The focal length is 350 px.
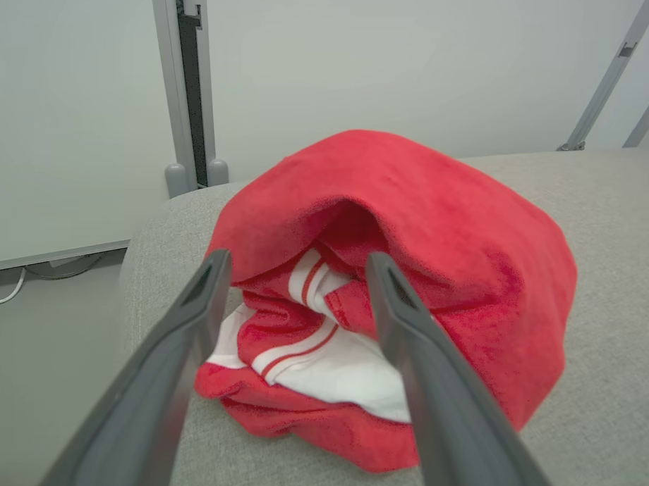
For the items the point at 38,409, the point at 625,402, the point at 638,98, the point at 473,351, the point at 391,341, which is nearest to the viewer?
the point at 391,341

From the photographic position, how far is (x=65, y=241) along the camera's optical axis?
2.066 feet

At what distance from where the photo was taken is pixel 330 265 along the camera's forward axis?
0.538ft

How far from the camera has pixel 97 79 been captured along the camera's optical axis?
49.4 cm

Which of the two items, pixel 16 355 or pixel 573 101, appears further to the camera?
pixel 573 101

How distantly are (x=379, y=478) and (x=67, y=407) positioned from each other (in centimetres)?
55.6

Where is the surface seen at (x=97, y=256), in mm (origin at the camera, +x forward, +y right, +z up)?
(736, -512, -31)

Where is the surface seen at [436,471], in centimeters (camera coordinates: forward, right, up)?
(6.1, 2.0, -4.1)

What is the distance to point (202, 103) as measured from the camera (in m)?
0.584

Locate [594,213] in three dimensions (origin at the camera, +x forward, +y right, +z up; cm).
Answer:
(39.1, 29.8, 3.2)

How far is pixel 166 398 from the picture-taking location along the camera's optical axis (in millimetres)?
62

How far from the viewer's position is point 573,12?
0.752 meters

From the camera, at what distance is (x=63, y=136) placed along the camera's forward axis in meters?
0.521

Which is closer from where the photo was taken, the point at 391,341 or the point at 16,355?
the point at 391,341

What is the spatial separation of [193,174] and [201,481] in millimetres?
590

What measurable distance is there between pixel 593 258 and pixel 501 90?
2.122ft

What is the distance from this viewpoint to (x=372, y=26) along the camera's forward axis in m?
0.611

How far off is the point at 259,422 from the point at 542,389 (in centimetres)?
13.0

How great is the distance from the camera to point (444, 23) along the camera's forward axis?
0.658 metres

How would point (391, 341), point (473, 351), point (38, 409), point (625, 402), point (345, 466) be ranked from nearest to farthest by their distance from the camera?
point (391, 341)
point (473, 351)
point (345, 466)
point (625, 402)
point (38, 409)

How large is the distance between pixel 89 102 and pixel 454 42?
679mm

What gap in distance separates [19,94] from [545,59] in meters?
1.045

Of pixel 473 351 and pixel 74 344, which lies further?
pixel 74 344
